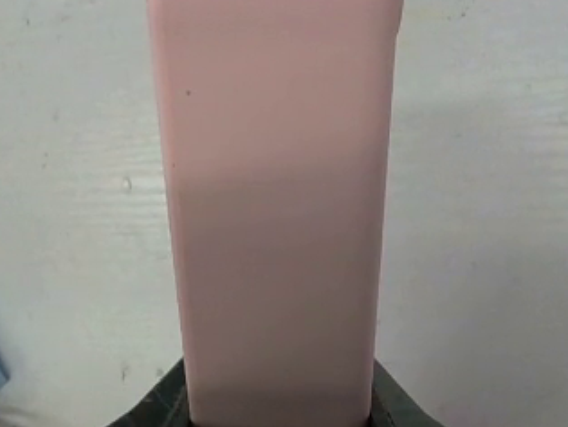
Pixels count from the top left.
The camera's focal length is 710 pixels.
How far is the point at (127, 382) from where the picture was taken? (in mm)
247 millimetres
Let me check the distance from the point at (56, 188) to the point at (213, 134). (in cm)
19.6 centimetres
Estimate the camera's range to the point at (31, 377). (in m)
0.266 metres
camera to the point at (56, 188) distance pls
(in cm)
26.1 centimetres
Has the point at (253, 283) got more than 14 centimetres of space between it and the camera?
no
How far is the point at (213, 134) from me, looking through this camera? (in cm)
8.1 centimetres
